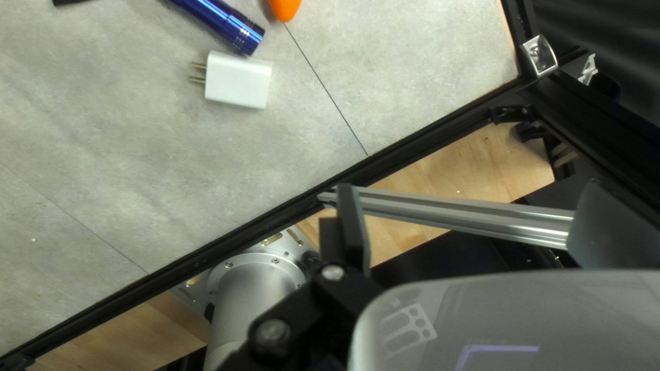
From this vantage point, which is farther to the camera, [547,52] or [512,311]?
[547,52]

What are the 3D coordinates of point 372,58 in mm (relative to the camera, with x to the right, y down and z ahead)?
(38, -113, 350)

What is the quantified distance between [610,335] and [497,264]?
529 mm

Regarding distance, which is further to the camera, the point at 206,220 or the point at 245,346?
the point at 206,220

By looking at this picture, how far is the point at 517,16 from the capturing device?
1.119 ft

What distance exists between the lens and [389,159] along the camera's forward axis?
0.39 metres

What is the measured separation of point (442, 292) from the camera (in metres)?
0.08

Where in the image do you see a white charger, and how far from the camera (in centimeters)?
(238, 80), 32.5 centimeters

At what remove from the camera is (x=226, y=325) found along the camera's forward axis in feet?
1.30

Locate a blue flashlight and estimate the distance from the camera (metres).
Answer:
(218, 19), 0.304 metres

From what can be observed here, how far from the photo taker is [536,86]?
0.35m

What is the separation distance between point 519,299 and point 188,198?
38.8cm

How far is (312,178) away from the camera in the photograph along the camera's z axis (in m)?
0.41

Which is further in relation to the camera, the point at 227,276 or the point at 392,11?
the point at 227,276

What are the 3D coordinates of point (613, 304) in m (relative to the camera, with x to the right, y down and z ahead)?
(0.054, 0.023, 0.075)

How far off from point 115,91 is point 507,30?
13.73 inches

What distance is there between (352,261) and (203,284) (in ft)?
1.35

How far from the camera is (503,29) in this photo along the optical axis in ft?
1.13

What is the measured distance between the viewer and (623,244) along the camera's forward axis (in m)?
0.13
